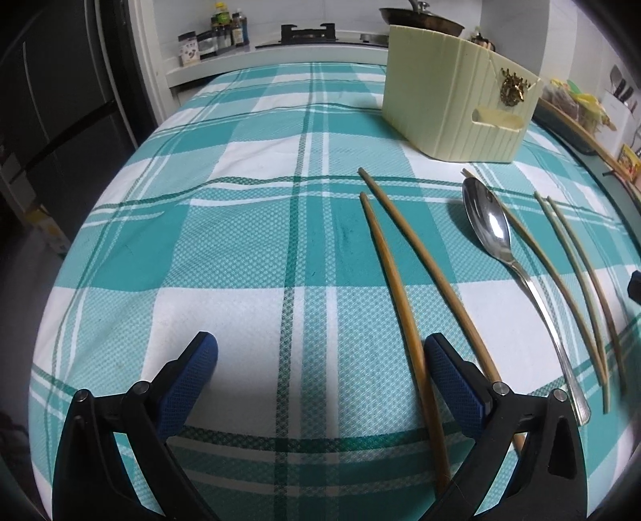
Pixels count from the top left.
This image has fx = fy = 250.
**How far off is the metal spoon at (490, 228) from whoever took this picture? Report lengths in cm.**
13.5

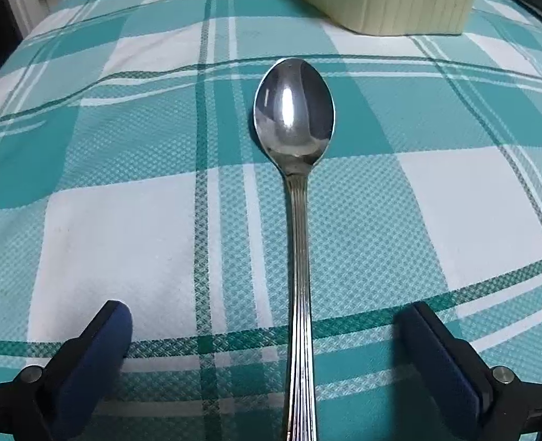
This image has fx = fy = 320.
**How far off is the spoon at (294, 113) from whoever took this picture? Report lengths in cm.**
15.5

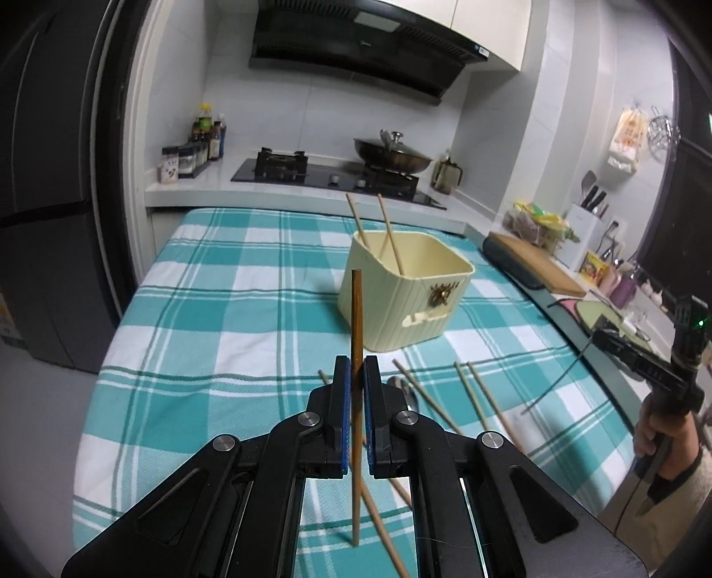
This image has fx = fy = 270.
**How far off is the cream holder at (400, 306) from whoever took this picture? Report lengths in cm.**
32.8

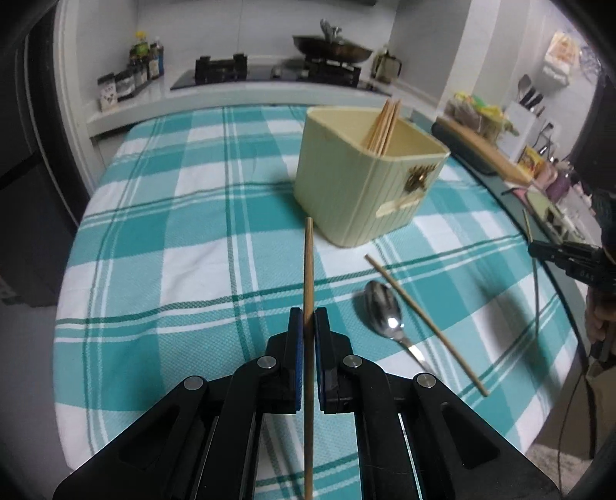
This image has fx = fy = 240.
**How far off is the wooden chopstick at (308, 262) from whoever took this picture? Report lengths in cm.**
14.7

